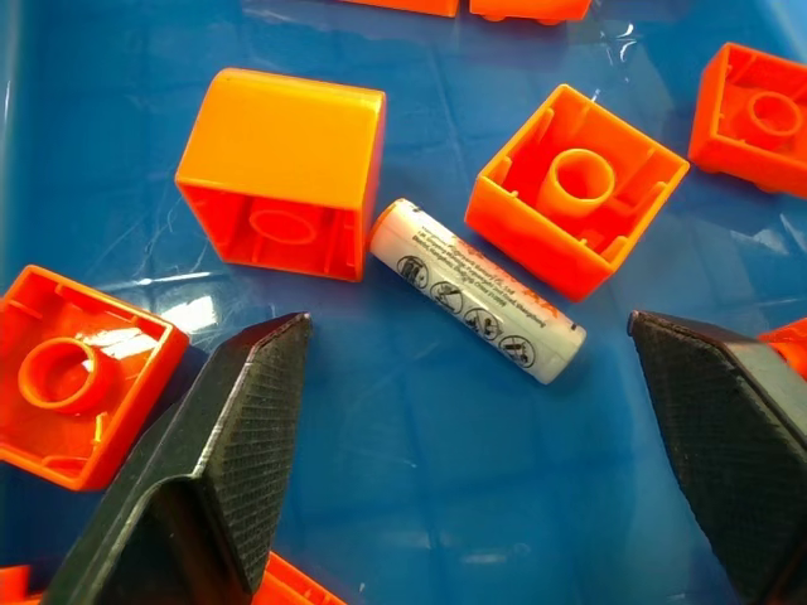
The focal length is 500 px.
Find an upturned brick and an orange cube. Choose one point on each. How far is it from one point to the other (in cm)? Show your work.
Upturned brick: pixel (579, 189), depth ≈ 11.3 cm
Orange cube: pixel (284, 170), depth ≈ 8.9 cm
Gap in the image plane ≈ 6.2 cm
Depth gap = 11.3 − 8.9 = 2.4 cm
Total distance = √(gap in the image plane² + depth gap²) = √(6.2² + 2.4²) = 6.6 cm
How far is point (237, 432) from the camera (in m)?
0.06
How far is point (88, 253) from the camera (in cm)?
11.0
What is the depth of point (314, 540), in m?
0.10
